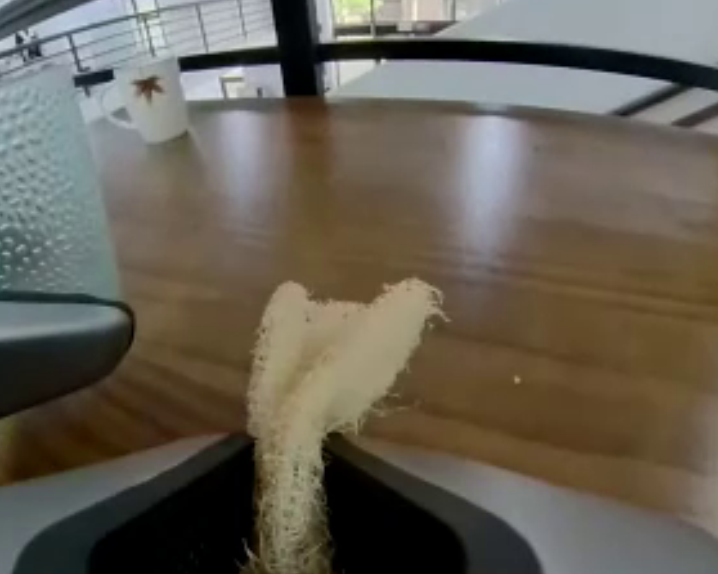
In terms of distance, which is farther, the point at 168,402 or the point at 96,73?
the point at 96,73

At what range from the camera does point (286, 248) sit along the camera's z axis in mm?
232

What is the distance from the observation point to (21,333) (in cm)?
7.6

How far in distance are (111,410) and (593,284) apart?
24.3 cm

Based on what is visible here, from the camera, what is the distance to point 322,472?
0.100 meters

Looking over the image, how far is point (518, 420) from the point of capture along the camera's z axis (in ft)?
0.482

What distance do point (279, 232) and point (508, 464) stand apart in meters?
0.181

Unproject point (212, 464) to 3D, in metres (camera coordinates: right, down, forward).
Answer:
(-0.033, 0.043, 0.085)

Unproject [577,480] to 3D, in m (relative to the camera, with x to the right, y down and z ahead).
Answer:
(0.078, 0.069, 0.128)

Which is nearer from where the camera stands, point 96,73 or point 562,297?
point 562,297

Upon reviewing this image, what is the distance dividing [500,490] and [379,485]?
1.01 inches

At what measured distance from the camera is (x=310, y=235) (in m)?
0.240

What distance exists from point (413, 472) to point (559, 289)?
0.489 ft

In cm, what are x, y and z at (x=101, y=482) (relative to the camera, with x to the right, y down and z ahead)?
(-5.3, 4.4, 6.9)

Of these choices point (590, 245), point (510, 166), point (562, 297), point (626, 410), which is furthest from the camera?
point (510, 166)

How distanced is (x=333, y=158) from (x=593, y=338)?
9.58 inches

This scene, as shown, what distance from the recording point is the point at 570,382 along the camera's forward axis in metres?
0.158

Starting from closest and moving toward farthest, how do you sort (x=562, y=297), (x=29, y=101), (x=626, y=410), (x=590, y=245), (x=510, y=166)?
(x=29, y=101) < (x=626, y=410) < (x=562, y=297) < (x=590, y=245) < (x=510, y=166)

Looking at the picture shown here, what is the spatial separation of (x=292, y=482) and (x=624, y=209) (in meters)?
0.273

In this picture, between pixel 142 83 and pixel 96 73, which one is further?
pixel 96 73

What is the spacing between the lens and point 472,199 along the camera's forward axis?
0.867 ft

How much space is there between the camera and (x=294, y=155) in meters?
0.336

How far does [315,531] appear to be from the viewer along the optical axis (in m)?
0.098
